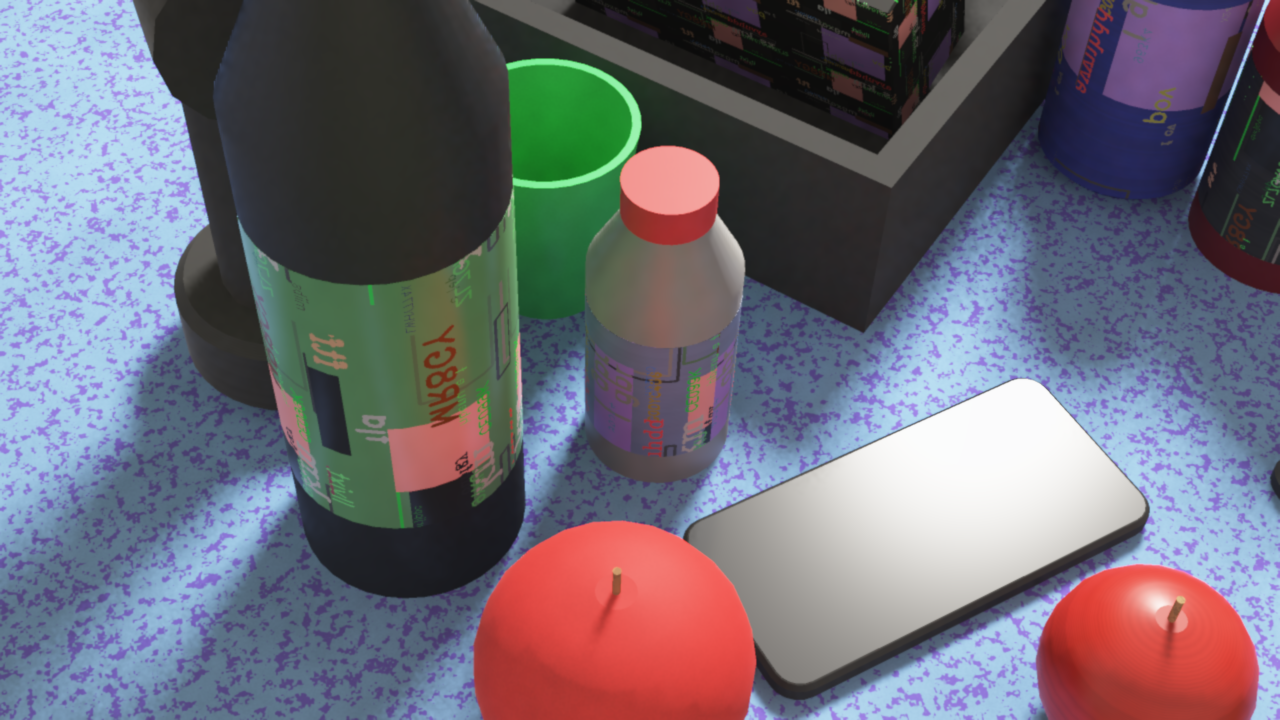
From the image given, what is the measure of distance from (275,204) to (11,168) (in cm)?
30.3

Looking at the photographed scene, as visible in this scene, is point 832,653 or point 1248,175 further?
point 1248,175

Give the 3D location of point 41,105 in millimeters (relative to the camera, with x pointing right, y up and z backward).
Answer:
(-249, 106, -711)

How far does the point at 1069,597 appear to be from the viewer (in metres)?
0.52

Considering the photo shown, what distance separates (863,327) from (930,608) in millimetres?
127

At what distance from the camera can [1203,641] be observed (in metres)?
0.49

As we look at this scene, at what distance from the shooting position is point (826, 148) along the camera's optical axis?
1.954 ft

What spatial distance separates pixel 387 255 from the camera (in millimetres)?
438

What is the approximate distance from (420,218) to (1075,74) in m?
0.33

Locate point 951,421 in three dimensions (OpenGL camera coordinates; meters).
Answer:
(0.110, -0.022, -0.604)

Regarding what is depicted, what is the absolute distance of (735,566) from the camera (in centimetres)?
56.1

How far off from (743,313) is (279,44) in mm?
275

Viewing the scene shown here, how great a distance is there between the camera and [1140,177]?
2.212 ft

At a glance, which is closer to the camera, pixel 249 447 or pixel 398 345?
pixel 398 345

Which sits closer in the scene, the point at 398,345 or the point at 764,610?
the point at 398,345

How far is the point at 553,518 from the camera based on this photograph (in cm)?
58.2

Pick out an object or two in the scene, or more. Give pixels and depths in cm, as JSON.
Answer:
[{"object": "cup", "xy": [561, 144], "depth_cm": 64.0}, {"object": "phone", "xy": [916, 533], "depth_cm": 57.2}]

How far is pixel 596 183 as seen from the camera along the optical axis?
1.910ft
